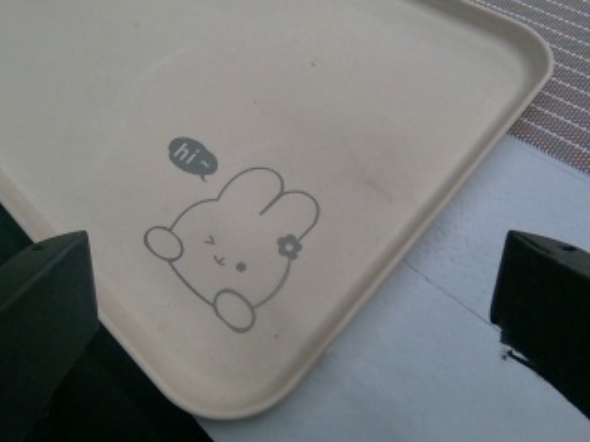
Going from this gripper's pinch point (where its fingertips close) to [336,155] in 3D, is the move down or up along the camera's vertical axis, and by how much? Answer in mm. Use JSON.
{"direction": "up", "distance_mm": 40}

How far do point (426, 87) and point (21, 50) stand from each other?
25.8cm

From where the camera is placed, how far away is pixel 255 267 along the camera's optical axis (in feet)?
0.591

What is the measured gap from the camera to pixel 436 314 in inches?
6.87

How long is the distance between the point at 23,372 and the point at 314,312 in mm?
123

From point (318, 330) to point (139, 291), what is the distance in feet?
0.263

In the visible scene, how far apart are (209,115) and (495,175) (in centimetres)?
15.2

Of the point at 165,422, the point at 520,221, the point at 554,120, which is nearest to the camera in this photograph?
the point at 165,422

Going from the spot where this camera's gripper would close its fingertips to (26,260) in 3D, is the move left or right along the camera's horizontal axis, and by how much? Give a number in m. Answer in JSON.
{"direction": "left", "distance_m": 0.048}

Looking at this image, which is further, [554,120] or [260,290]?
[554,120]

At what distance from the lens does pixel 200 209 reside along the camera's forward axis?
19.4cm

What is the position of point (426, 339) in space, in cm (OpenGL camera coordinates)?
(5.3, -4.9, -16.9)

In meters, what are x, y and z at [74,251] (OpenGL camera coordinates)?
(-0.044, -0.006, -0.076)

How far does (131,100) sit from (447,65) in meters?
0.184

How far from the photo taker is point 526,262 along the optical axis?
86mm

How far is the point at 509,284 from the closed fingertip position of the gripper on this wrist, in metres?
0.054

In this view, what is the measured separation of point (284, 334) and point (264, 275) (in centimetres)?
2.7

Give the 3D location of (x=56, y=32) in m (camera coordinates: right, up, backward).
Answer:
(-0.162, 0.128, -0.255)

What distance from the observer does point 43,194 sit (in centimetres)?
19.6

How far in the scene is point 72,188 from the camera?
198mm

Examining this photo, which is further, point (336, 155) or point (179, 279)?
point (336, 155)

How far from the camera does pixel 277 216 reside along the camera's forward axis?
0.192 metres

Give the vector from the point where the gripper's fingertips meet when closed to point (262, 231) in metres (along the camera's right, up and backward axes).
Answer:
(-0.013, 0.002, -0.076)

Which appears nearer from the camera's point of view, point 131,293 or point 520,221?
point 131,293

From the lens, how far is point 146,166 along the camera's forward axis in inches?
8.07

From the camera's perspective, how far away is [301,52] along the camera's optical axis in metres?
0.245

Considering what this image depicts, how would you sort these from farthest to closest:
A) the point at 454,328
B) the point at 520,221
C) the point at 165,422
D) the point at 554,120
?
1. the point at 554,120
2. the point at 520,221
3. the point at 454,328
4. the point at 165,422
